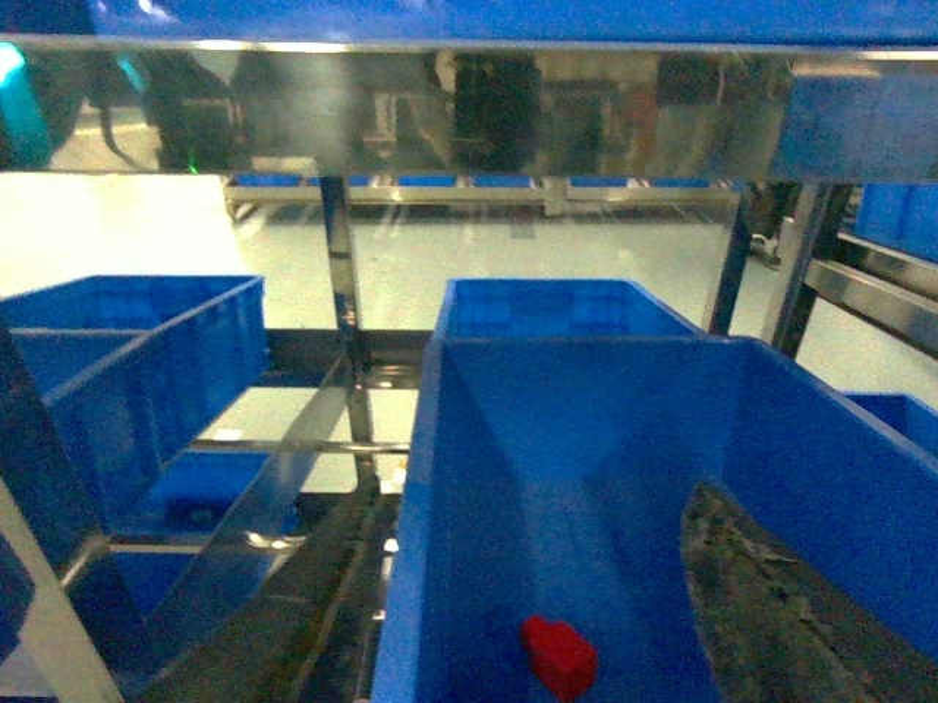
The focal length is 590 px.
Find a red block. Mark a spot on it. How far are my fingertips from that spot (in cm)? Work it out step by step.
Where the fingertips would meet: pixel (526, 496), depth ≈ 10.1 cm
Red block: pixel (559, 655), depth ≈ 40.3 cm
Ahead = object depth - fingertip depth = 40.3 - 10.1 = 30.2 cm
Right of the fingertips ≈ 4.9 cm
Down from the fingertips ≈ 17.9 cm
Straight-line distance = √(ahead² + right² + down²) = √(30.2² + 4.9² + 17.9²) = 35.4 cm
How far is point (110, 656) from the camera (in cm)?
34.1
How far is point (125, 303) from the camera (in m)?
1.055
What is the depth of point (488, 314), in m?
1.033
